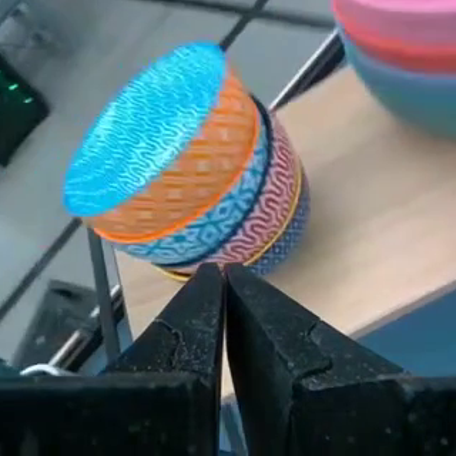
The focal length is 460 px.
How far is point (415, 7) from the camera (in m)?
0.20
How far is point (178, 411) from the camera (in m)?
0.04
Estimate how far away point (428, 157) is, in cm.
28.7
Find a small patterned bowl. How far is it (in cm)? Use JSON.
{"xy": [168, 177], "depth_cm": 21.3}
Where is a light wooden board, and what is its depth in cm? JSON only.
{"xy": [432, 205], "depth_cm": 27.0}
